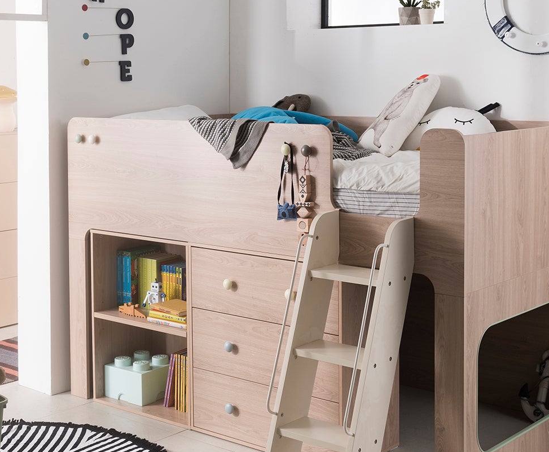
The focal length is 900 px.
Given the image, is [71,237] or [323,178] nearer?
[323,178]

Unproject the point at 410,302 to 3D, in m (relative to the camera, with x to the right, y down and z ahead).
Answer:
(0.57, 0.32, 3.77)

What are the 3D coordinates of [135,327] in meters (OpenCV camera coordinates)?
(-0.58, 0.42, 3.77)

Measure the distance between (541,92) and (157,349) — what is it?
6.20 ft

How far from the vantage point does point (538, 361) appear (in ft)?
11.2

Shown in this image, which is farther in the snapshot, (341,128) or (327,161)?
(341,128)

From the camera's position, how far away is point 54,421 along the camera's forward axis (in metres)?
3.34

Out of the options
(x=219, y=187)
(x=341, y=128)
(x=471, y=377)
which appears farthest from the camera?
(x=341, y=128)

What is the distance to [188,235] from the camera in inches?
127

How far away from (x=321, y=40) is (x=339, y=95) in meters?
0.25

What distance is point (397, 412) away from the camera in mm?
3097

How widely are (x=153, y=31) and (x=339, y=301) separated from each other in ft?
5.56

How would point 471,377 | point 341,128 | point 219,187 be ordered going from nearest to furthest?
point 471,377 < point 219,187 < point 341,128

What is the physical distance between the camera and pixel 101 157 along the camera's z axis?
347cm

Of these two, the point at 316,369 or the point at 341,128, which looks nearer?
the point at 316,369

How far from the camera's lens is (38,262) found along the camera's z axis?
3.70m

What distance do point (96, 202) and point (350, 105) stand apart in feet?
3.75

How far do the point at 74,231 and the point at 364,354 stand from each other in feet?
5.26

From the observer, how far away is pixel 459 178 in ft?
8.18

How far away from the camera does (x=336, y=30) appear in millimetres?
3874

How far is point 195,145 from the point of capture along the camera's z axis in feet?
10.3

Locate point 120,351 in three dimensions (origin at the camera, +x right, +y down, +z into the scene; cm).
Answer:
(-64, 52, 372)

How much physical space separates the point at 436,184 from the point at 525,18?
1112 mm
